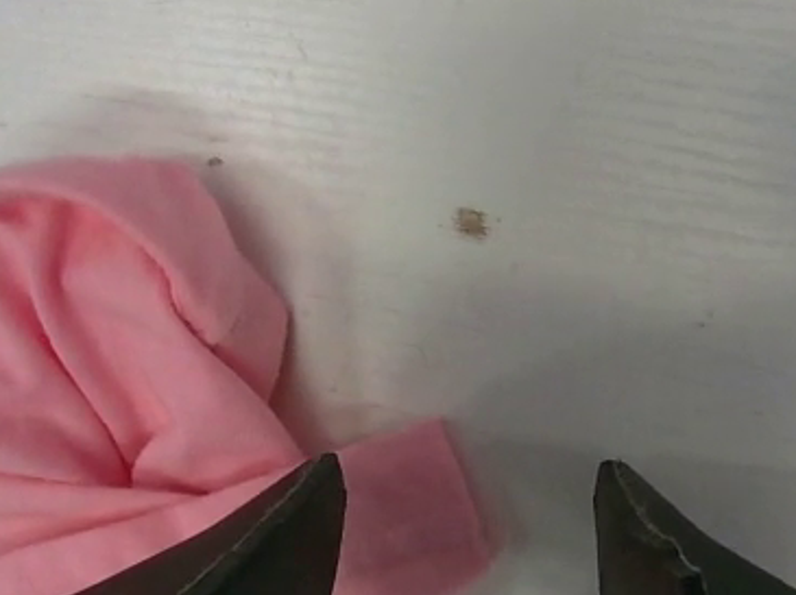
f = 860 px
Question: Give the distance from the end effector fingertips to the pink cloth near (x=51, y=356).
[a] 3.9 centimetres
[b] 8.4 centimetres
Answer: [b]

